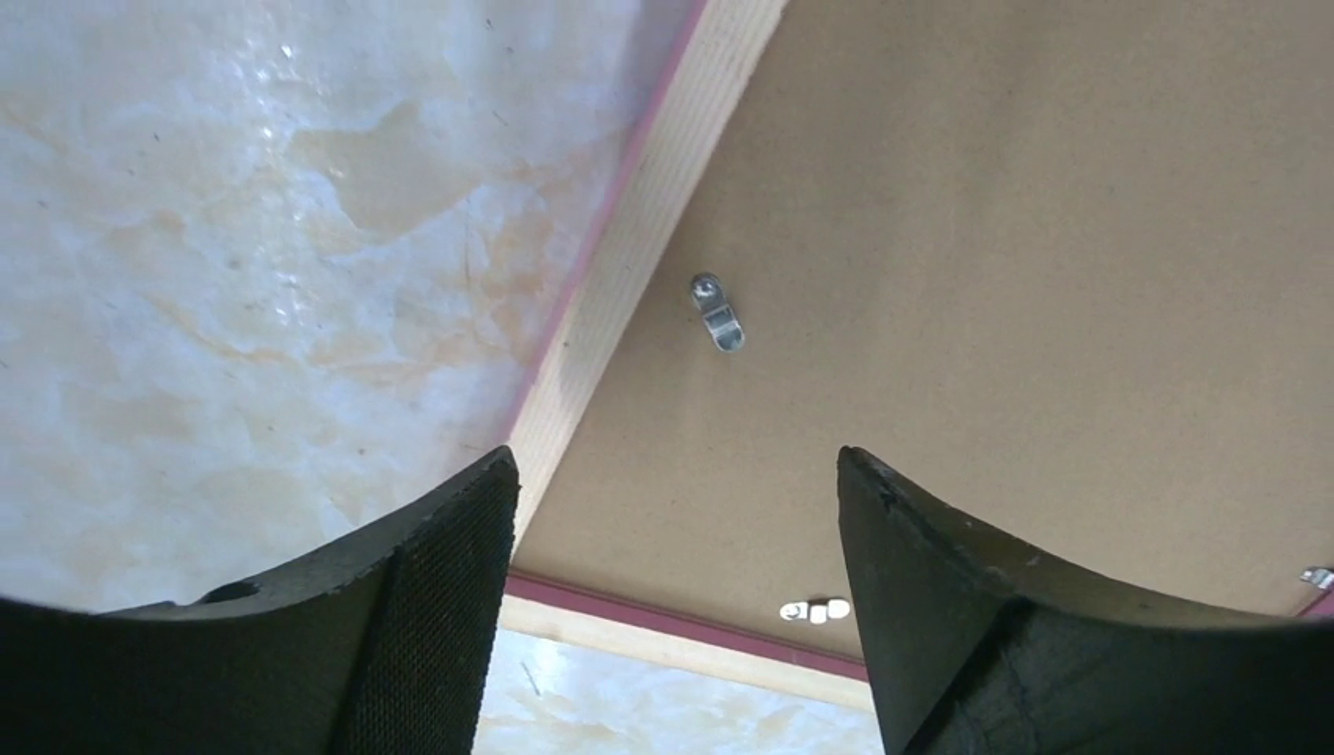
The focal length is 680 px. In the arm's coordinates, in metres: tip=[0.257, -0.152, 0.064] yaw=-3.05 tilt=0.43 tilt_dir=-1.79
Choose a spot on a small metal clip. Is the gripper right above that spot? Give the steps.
Small metal clip: pixel (707, 287)
Spot straight below the gripper: (653, 364)
Error right in the image ≈ 0.015 m
Error up in the image ≈ 0.024 m
Image right, in the arm's axes = (cos(yaw), sin(yaw)) = (cos(-3.05), sin(-3.05)) = (-0.996, -0.091)
Image up, in the arm's axes = (-sin(yaw), cos(yaw)) = (0.091, -0.996)
Move = error right × image right + error up × image up = 0.015 × (-0.996, -0.091) + 0.024 × (0.091, -0.996) = (-0.013, -0.025) m
New position = tip + move = (0.257, -0.152) + (-0.013, -0.025) = (0.244, -0.177) m
Distance to move = √((-0.013)² + (-0.025)²) = 0.028 m
Lined up (within 0.02 m)? 0.028 ≥ 0.02, so no
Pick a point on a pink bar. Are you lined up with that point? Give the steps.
Pink bar: pixel (557, 596)
Spot straight below the gripper: (653, 364)
Error right in the image ≈ -0.033 m
Error up in the image ≈ -0.083 m
Image right, in the arm's axes = (cos(yaw), sin(yaw)) = (cos(-3.05), sin(-3.05)) = (-0.996, -0.091)
Image up, in the arm's axes = (-sin(yaw), cos(yaw)) = (0.091, -0.996)
Move = error right × image right + error up × image up = -0.033 × (-0.996, -0.091) + (-0.083) × (0.091, -0.996) = (0.025, 0.086) m
New position = tip + move = (0.257, -0.152) + (0.025, 0.086) = (0.282, -0.066) m
Distance to move = √(0.025² + 0.086²) = 0.090 m
Lined up (within 0.02 m)? 0.090 ≥ 0.02, so no
